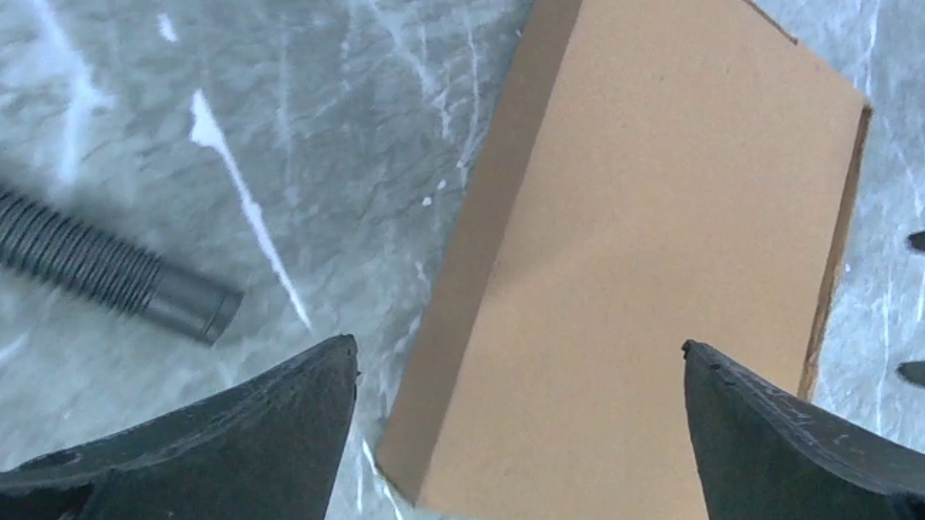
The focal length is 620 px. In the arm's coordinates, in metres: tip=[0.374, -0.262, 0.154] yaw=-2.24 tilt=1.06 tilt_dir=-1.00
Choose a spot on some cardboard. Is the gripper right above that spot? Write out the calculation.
Cardboard: at (652, 226)
Where the gripper would land: (371, 339)
Offset right in the image ≈ 0.102 m
Offset up in the image ≈ 0.050 m
Image right, in the arm's axes = (cos(yaw), sin(yaw)) = (cos(-2.24), sin(-2.24)) = (-0.620, -0.784)
Image up, in the arm's axes = (-sin(yaw), cos(yaw)) = (0.784, -0.620)
Move = offset right × image right + offset up × image up = 0.102 × (-0.620, -0.784) + 0.050 × (0.784, -0.620) = (-0.024, -0.111) m
Goal = tip + move = (0.374, -0.262) + (-0.024, -0.111) = (0.350, -0.373) m
Distance to move = √((-0.024)² + (-0.111)²) = 0.114 m
Lined up (within 0.02 m)? 0.114 ≥ 0.02, so no
